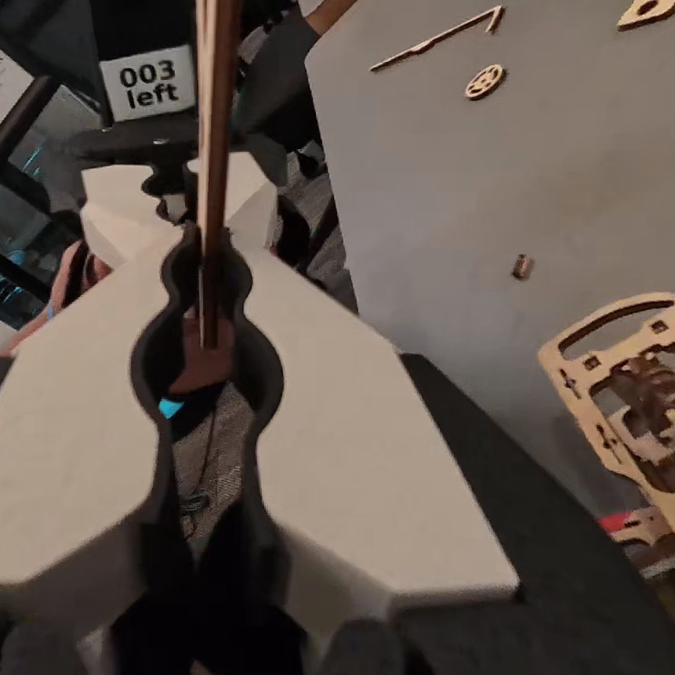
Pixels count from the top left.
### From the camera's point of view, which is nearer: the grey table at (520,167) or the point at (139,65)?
The point at (139,65).

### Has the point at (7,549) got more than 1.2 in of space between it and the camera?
Yes.

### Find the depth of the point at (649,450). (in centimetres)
21.5 cm.

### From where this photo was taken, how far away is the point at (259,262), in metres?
0.117 m.

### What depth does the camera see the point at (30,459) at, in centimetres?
7.3 cm.

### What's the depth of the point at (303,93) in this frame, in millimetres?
1119 mm.

